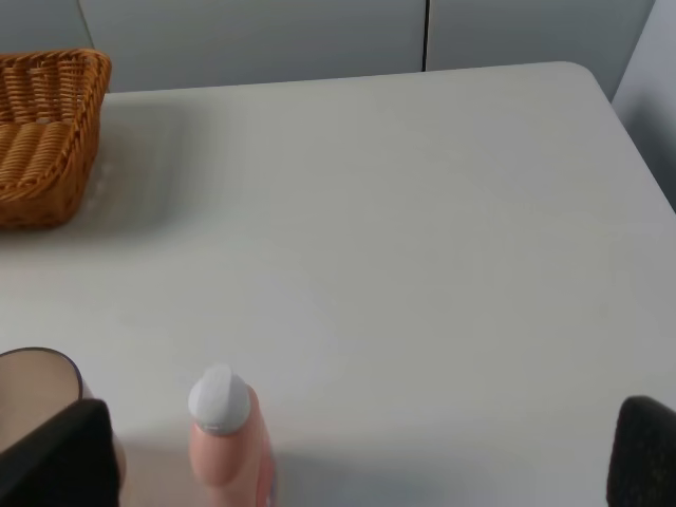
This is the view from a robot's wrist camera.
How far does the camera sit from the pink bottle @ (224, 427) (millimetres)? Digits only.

295

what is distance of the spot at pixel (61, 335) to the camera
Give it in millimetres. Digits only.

452

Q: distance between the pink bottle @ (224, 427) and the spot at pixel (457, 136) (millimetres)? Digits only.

382

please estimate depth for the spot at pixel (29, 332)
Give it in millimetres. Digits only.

455

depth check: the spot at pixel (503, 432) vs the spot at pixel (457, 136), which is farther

spot at pixel (457, 136)

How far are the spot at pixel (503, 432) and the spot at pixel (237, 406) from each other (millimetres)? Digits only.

182

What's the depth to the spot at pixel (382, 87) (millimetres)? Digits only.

642

